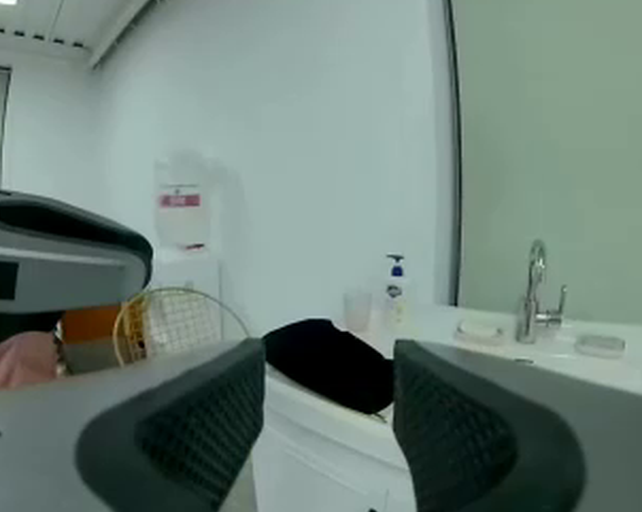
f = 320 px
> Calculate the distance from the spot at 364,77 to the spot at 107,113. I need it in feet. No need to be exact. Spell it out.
ten feet
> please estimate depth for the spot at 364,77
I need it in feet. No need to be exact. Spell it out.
three feet
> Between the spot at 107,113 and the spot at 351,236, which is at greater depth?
the spot at 107,113
